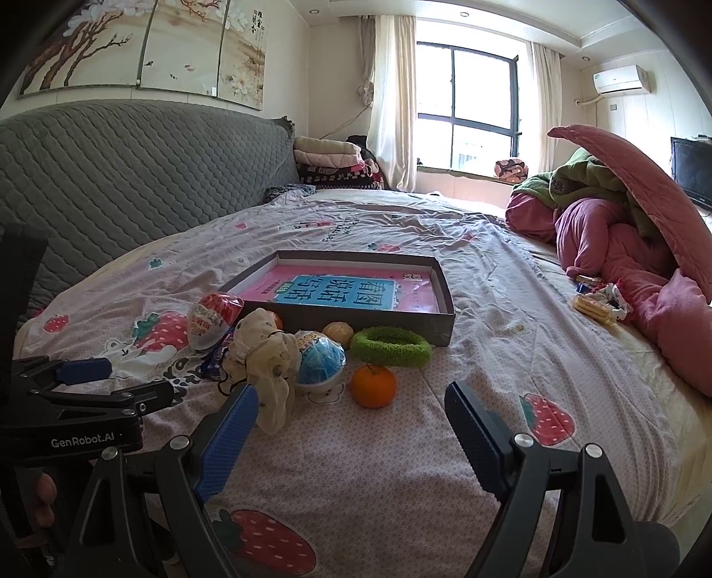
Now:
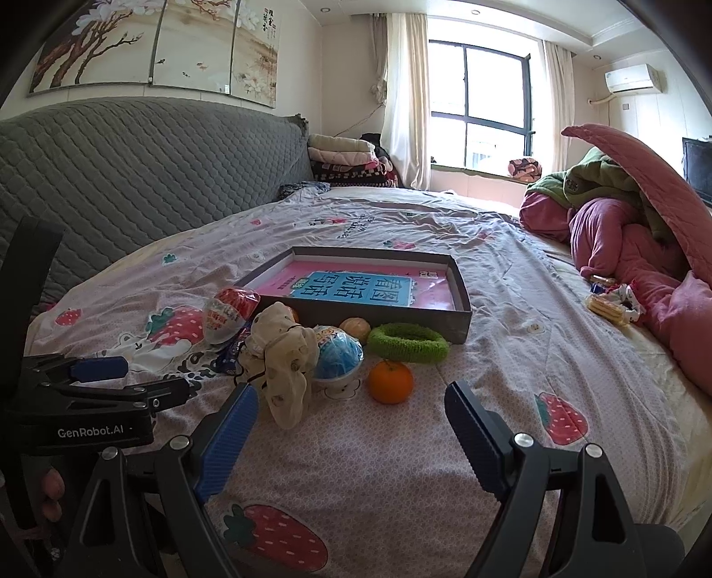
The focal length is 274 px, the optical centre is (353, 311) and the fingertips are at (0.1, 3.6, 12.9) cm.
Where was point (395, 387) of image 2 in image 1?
[378, 391]
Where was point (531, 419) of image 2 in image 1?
[516, 420]
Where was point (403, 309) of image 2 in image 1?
[386, 313]
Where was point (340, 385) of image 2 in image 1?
[323, 390]
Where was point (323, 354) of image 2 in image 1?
[305, 359]
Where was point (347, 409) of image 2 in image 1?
[331, 413]
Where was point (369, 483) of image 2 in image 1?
[353, 487]
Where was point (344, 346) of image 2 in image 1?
[326, 351]
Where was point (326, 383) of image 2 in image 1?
[309, 387]
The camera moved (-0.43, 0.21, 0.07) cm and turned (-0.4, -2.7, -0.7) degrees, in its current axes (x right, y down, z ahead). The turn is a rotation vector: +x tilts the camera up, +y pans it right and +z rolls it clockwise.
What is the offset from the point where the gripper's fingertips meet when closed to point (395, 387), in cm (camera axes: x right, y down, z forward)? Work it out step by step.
Match in image 1: (378, 391)
Lens distortion: small
With the camera's turn undone = (378, 391) rotated by (0.4, 2.7, 0.7) degrees = (390, 390)
Shift in x = 390 - 395 = -5 px, too small to triangulate
Depth by eye ≈ 21.5 cm
Right of the camera ≈ 3.4 cm
Down from the camera ≈ 6.2 cm
From the fingertips = (right, down, depth) - fingertips = (3.4, 6.2, 21.5) - (0.1, 3.6, 12.9) = (3.3, 2.6, 8.6) cm
Is that point where the fingertips would close? no
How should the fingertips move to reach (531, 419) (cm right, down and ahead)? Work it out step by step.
Match in image 1: (516, 420)
Lens distortion: too large to triangulate
Depth by eye ≈ 17.9 cm
Right of the camera ≈ 14.8 cm
Down from the camera ≈ 9.0 cm
From the fingertips = (right, down, depth) - fingertips = (14.8, 9.0, 17.9) - (0.1, 3.6, 12.9) = (14.7, 5.4, 5.0) cm
Is that point where the fingertips would close? no
